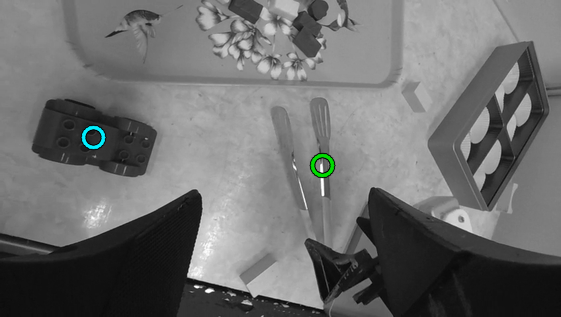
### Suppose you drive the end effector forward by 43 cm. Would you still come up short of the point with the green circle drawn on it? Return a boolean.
False

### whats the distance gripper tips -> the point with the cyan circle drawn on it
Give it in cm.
Roughly 20.8 cm.

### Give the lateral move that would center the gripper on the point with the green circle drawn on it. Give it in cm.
Right by 5.6 cm.

